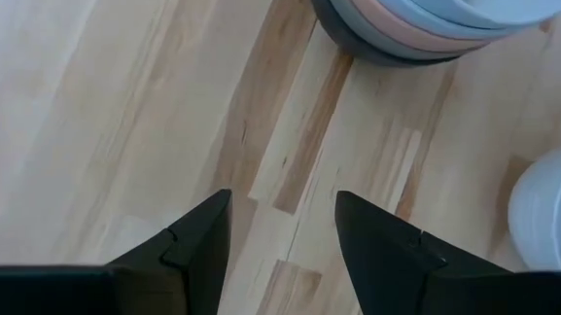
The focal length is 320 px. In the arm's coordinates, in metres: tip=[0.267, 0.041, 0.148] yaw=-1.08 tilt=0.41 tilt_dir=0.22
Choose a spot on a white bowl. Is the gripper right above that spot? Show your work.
White bowl: pixel (488, 1)
Going straight down, the gripper lands at: (251, 183)
Gap right in the image ~ 0.106 m
Gap up in the image ~ 0.095 m
Image right, in the arm's axes = (cos(yaw), sin(yaw)) = (cos(-1.08), sin(-1.08)) = (0.471, -0.882)
Image up, in the arm's axes = (-sin(yaw), cos(yaw)) = (0.882, 0.471)
Move = gap right * image right + gap up * image up = 0.106 * (0.471, -0.882) + 0.095 * (0.882, 0.471) = (0.134, -0.049) m
New position = tip + move = (0.267, 0.041) + (0.134, -0.049) = (0.401, -0.008) m
Distance to move = sqrt(0.134**2 + (-0.049)**2) = 0.143 m
Lined up (within 0.02 m)? 0.143 >= 0.02, so no
